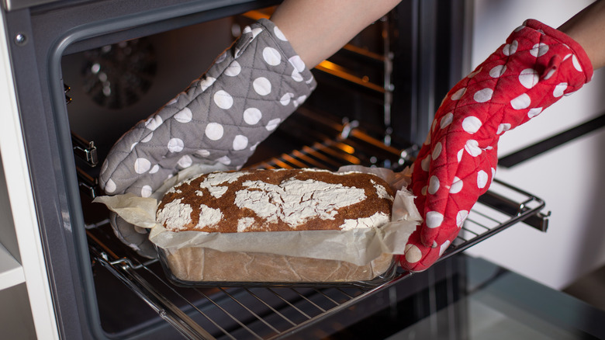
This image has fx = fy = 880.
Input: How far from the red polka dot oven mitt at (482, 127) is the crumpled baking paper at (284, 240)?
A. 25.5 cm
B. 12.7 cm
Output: A.
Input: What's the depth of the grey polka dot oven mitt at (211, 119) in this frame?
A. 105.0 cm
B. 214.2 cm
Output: A.
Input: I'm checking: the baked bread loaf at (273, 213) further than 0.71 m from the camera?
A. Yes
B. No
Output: A.
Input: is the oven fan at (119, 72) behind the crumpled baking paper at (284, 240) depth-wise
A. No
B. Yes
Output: B.
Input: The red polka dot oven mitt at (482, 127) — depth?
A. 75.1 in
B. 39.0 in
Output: B.
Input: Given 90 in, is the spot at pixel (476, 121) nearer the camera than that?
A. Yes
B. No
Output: A.
